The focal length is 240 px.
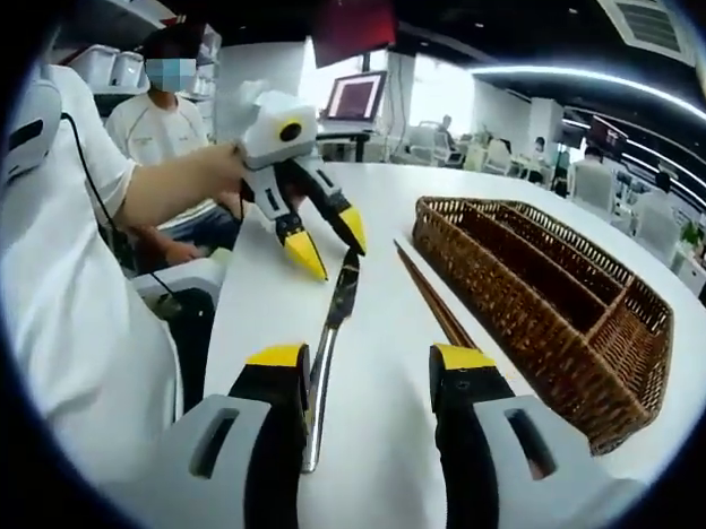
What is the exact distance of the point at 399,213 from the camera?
0.393 meters

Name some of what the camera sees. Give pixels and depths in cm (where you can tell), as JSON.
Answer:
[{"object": "knife", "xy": [329, 354], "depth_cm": 15.9}, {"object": "wicker tray", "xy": [544, 297]}]

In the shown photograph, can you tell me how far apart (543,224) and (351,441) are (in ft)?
1.317

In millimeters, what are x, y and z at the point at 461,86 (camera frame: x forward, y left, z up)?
(2935, -1816, 3009)

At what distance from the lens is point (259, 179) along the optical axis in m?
0.212

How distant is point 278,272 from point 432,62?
4.300 metres

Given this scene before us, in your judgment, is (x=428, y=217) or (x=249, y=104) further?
(x=428, y=217)

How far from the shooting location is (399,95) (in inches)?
117.21

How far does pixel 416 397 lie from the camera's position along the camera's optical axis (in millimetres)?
132

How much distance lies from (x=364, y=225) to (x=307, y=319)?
0.624ft

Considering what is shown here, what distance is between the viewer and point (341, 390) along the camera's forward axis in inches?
5.32

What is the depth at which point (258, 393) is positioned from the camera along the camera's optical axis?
0.072 m

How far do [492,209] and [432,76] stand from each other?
400.8 centimetres

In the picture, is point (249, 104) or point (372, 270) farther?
point (372, 270)

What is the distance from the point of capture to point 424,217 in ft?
0.881

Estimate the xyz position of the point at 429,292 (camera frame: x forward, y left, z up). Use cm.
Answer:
(22.0, -7.2, -2.7)

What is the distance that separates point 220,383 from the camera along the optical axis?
12.5 centimetres

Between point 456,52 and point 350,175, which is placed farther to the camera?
point 456,52
